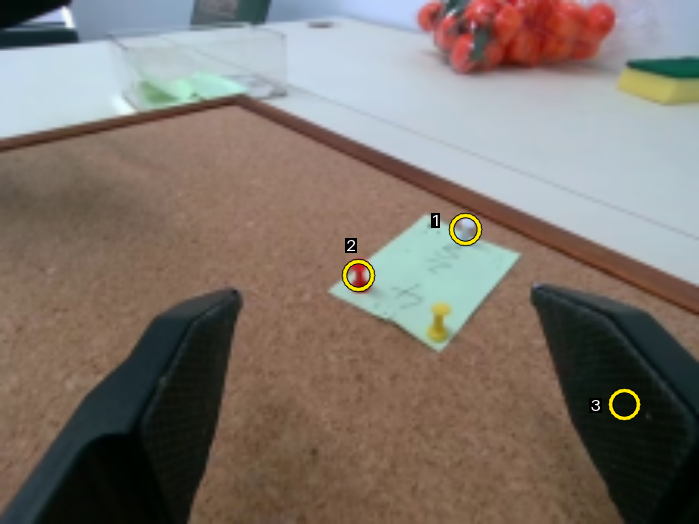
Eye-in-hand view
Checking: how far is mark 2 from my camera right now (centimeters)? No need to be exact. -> About 17 cm
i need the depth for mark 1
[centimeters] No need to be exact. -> About 20 cm
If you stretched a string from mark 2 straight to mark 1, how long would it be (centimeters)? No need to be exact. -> About 6 cm
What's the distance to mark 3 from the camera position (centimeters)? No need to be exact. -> About 7 cm
